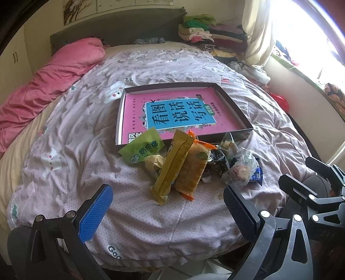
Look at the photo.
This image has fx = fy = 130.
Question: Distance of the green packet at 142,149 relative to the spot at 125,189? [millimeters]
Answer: approximately 76 millimeters

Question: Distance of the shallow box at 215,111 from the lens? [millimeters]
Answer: approximately 343 millimeters

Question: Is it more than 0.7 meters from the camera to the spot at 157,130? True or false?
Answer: false

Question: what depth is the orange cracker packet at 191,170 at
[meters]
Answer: approximately 0.193 meters

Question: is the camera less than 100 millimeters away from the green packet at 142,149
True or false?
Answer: false

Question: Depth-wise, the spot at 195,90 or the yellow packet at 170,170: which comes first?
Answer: the yellow packet at 170,170

